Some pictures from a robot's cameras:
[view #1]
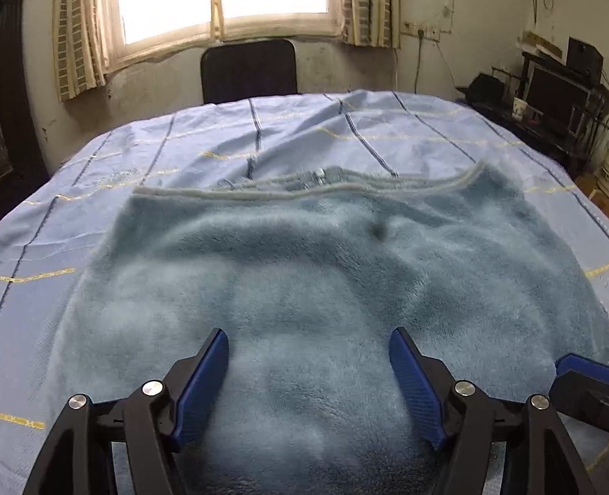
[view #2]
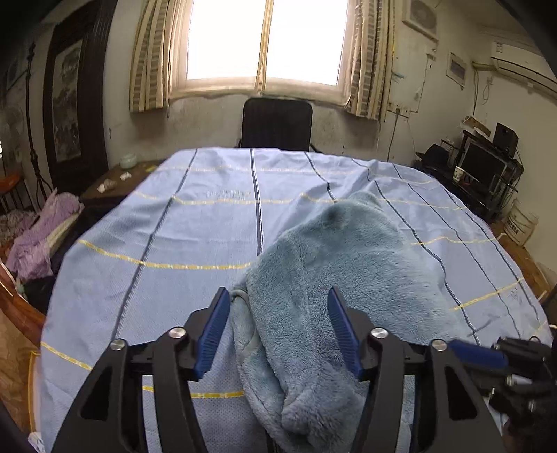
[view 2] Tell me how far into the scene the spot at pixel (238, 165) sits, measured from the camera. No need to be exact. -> ~50 centimetres
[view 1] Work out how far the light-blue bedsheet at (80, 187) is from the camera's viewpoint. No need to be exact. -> ~32 centimetres
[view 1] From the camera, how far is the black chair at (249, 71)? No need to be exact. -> ~103 centimetres
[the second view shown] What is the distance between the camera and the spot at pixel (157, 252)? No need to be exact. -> ~26 centimetres
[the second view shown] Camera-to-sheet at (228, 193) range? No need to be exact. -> ~40 centimetres
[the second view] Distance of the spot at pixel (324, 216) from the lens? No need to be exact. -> ~20 centimetres
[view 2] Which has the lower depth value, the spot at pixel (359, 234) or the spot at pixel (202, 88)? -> the spot at pixel (359, 234)
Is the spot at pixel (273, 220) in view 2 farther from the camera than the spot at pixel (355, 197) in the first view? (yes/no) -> yes
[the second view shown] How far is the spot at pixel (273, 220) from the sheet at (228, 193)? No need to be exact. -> ~12 centimetres
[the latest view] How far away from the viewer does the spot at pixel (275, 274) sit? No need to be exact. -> ~17 centimetres
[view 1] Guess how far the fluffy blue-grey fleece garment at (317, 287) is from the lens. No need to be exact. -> ~13 centimetres
